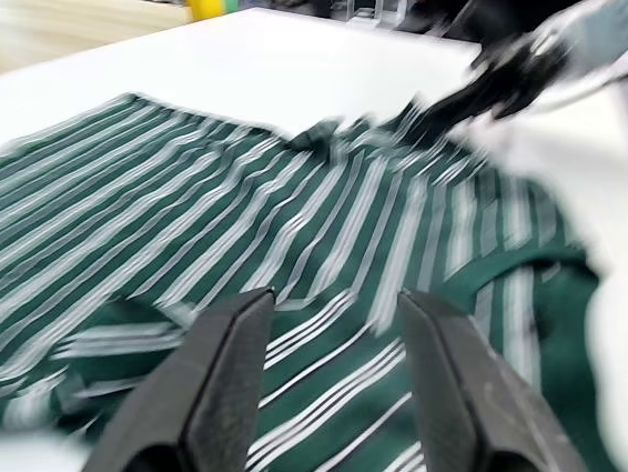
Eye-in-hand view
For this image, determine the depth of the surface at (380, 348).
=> Around 172 mm.
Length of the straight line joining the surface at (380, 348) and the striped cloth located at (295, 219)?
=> Around 115 mm.
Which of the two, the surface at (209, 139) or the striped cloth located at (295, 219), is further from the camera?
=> The surface at (209, 139).
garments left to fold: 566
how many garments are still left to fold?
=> there are 566 garments left to fold.
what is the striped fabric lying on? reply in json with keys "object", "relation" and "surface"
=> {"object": "striped fabric", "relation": "on", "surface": "white table"}
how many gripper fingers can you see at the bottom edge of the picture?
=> two fingers
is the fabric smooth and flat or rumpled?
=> rumpled, with some folds
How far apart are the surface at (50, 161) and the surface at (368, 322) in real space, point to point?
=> Around 294 mm.
